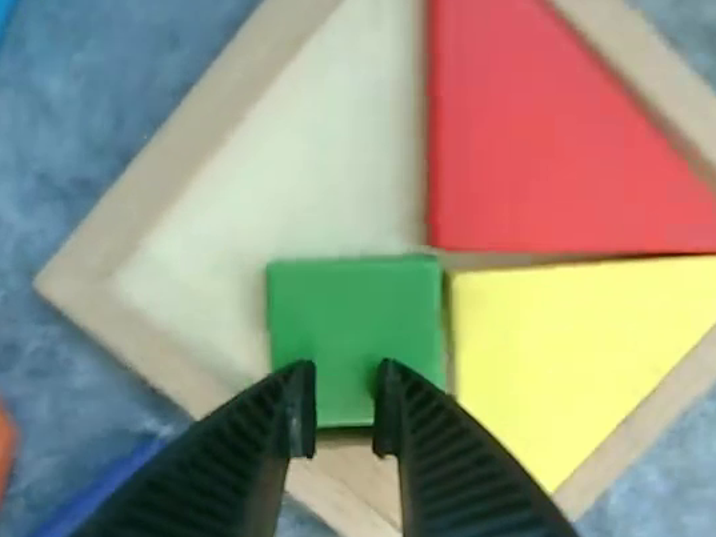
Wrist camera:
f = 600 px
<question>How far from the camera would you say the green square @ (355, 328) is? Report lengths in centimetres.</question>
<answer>Approximately 12.3 centimetres</answer>
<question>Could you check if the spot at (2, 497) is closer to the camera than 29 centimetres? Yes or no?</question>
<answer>Yes</answer>
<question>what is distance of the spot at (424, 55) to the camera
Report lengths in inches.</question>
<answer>Approximately 4.9 inches</answer>
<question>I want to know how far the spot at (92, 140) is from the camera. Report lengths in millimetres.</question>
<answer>Approximately 125 millimetres</answer>
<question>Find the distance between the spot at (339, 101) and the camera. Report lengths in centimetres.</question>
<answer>Approximately 12.4 centimetres</answer>
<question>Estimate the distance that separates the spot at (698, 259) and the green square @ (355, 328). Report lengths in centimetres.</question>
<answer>Approximately 7.2 centimetres</answer>
